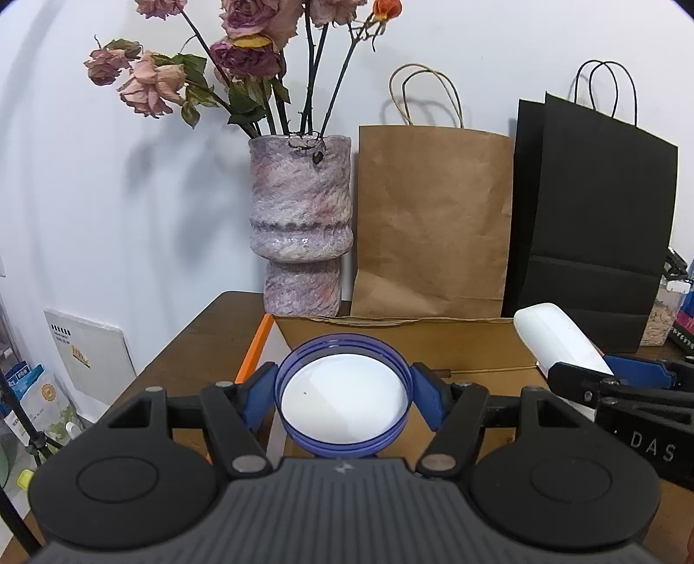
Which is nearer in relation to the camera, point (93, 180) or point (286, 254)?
point (286, 254)

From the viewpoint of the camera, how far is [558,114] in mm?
275

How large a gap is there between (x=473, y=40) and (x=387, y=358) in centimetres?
45.7

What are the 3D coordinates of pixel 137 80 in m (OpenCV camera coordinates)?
(-0.199, -0.200, 0.213)

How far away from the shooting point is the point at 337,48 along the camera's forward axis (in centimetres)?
36.9

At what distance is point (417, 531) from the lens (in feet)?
0.133

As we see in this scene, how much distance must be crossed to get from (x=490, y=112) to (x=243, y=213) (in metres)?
0.406

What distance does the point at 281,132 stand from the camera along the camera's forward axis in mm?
356

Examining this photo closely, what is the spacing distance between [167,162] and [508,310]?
1.938 feet

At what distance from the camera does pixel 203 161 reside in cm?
46.7

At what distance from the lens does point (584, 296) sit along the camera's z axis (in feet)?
1.119

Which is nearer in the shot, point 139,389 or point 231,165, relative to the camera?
point 139,389

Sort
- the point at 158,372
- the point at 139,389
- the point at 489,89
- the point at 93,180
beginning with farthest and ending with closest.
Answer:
1. the point at 93,180
2. the point at 489,89
3. the point at 158,372
4. the point at 139,389

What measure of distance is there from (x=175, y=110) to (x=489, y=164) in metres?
0.500

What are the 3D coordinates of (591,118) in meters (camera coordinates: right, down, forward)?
(0.300, -0.208, 0.266)

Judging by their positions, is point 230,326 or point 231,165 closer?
point 230,326

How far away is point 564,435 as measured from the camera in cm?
6.0

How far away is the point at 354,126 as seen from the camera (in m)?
0.415

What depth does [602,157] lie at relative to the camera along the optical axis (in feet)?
0.913

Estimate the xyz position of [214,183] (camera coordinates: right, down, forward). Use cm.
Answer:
(-21.2, -17.3, 47.8)

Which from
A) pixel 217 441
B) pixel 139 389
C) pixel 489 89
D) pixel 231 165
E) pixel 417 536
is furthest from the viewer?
pixel 231 165

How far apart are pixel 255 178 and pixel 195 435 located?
0.278 m

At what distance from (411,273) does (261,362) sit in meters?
0.239
